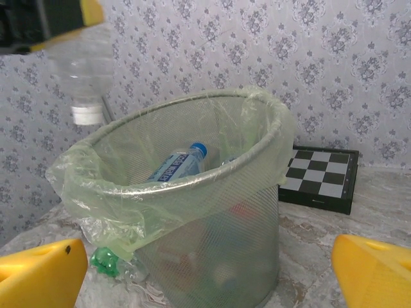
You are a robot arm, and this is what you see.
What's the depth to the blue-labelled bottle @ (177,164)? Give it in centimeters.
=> 38.0 cm
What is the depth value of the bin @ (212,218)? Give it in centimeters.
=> 24.8 cm
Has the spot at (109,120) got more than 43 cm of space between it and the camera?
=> yes
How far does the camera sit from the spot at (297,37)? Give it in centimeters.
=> 55.0 cm
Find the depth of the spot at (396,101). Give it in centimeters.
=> 52.9 cm
